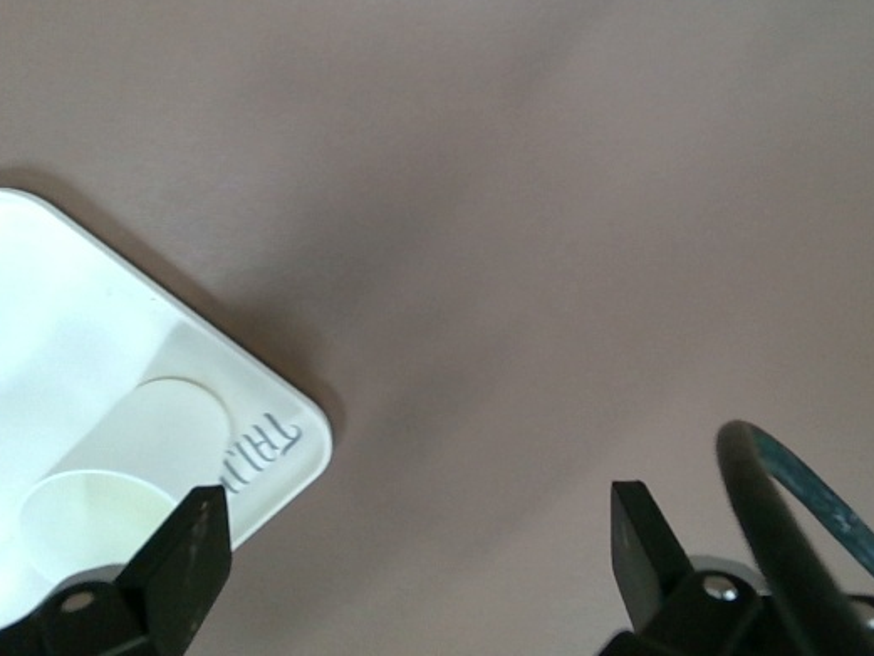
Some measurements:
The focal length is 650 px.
The axial distance from the jaws to the cup located at (106, 497) is 14.0 cm.
The left/right gap between the gripper fingers and the cup located at (106, 497) measures 15.9 cm to the left.
As shown by the wrist cam, the gripper reaches the cup located at (106, 497) in aim by moving down.
